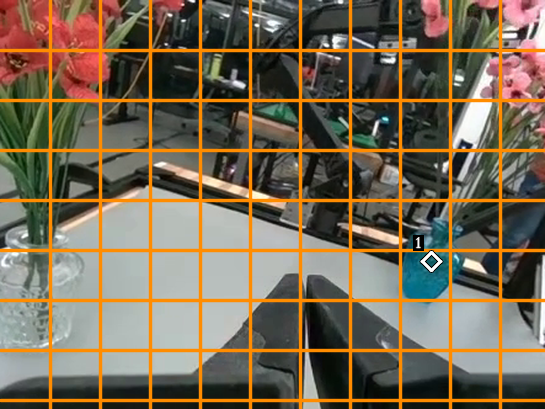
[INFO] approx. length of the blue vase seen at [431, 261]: 13.1 centimetres.
